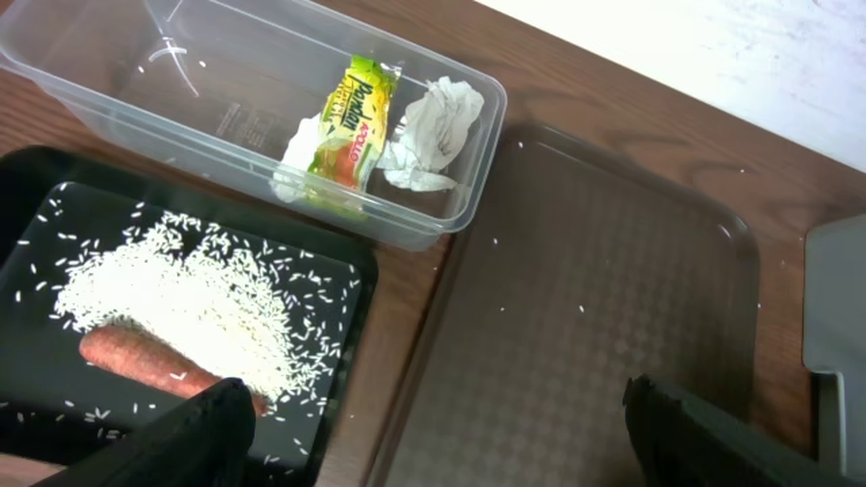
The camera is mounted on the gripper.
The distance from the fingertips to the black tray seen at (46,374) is 34.4 centimeters.
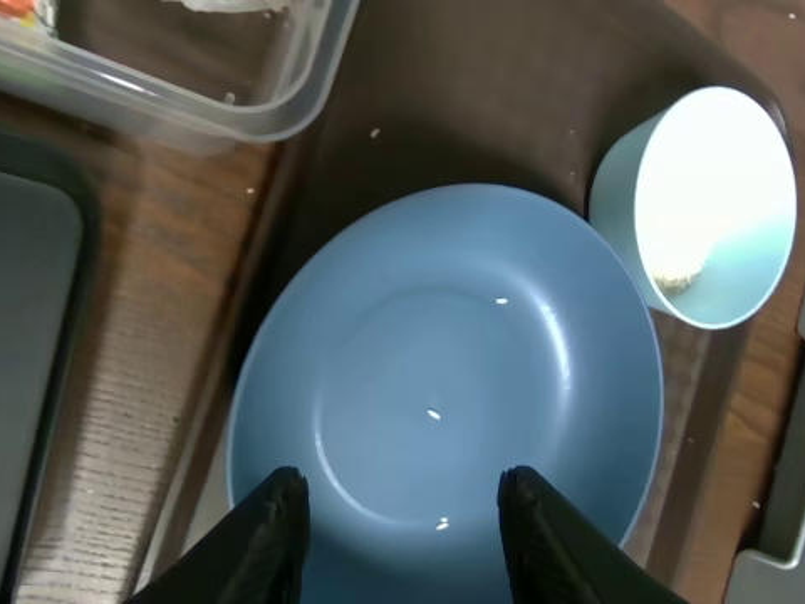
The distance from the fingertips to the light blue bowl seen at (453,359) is 17.5 centimeters.
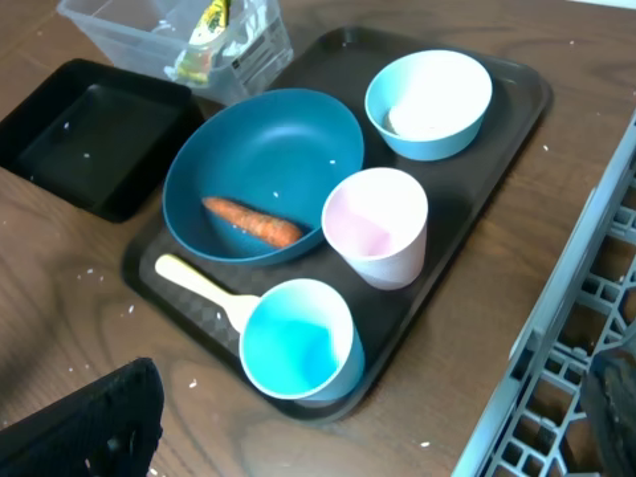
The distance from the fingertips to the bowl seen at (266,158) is 40.6 centimeters.
